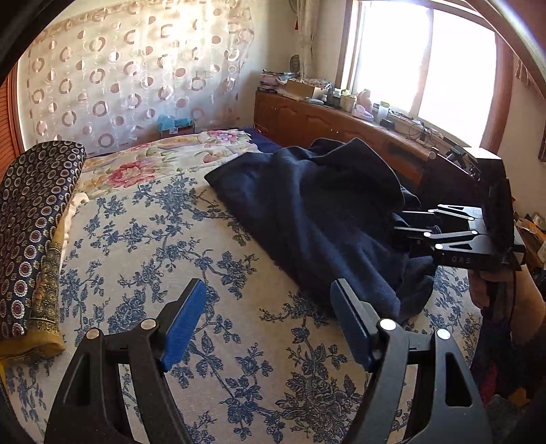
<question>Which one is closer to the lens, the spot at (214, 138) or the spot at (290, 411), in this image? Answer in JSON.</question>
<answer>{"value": "spot at (290, 411)"}</answer>
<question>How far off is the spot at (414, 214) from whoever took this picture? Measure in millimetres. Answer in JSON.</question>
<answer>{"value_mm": 241}</answer>
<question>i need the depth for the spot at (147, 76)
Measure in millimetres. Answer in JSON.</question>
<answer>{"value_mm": 1304}</answer>
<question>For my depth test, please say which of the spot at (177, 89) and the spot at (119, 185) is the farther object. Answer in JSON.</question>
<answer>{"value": "spot at (177, 89)"}</answer>
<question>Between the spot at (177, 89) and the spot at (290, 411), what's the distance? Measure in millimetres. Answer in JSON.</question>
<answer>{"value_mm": 2246}</answer>
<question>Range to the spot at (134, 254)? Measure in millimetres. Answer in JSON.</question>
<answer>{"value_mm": 207}</answer>
